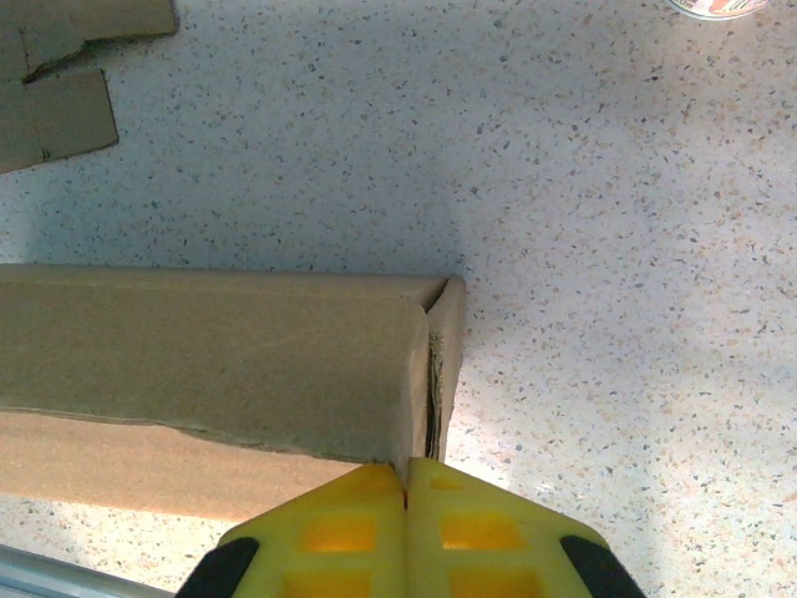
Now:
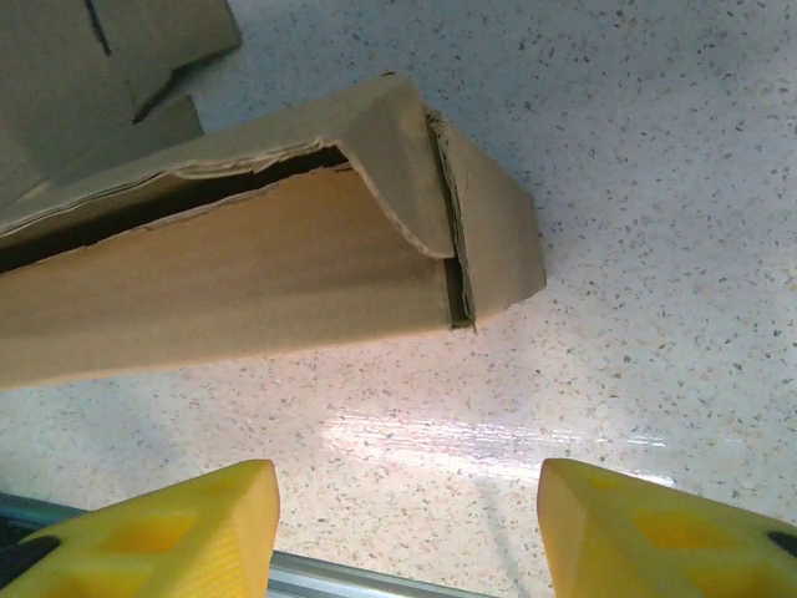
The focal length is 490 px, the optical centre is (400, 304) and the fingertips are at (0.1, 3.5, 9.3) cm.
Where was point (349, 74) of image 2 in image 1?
[297, 103]
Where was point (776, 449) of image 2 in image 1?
[625, 543]
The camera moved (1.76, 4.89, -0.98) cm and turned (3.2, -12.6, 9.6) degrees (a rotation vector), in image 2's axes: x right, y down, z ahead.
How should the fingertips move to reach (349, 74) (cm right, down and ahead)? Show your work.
Match in image 1: (297, 103)
Lens distortion: small
Without the rotation = (297, 103) rotated by (-3.2, 12.6, -9.6) degrees = (379, 149)
Parallax in y = 149 - 74 = 75 px
Pixels from centre = 149 - 304 = -155 px
Depth = (focal length * move down - pixels from centre * move ahead) / parallax = (490 * 4.89 - (-155) * (-0.98)) / 75 = (2396.1 - 151.9) / 75 = 2244.2 / 75 = 29.9 cm
Right of the camera = (x - centre x) * depth / focal length = (349 - 400) * 29.9 / 490 = -3.1 cm
Down from the camera = (y - centre y) * depth / focal length = (74 - 304) * 29.9 / 490 = -14.0 cm
From the fingertips = (right, down, depth) - fingertips = (-3.1, -14.0, 29.9) - (0.1, 3.5, 9.3) = (-3.2, -17.5, 20.6) cm
If I closed now, would that point be between the fingertips? no
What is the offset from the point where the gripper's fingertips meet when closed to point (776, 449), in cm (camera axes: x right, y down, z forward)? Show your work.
Match in image 1: (625, 543)
Lens distortion: small
Without the rotation = (625, 543) rotated by (-3.2, 12.6, -9.6) degrees = (832, 559)
Parallax in y = 559 - 449 = 110 px
Pixels from centre = 559 - 304 = 255 px
Depth = (focal length * move down - pixels from centre * move ahead) / parallax = (490 * 4.89 - 255 * (-0.98)) / 110 = (2396.1 - (-249.9)) / 110 = 2646 / 110 = 24.1 cm
Right of the camera ~ 18.8 cm
Down from the camera ~ 7.2 cm
From the fingertips = (right, down, depth) - fingertips = (18.8, 7.2, 24.1) - (0.1, 3.5, 9.3) = (18.7, 3.7, 14.8) cm
If I closed now, would that point be between the fingertips? no
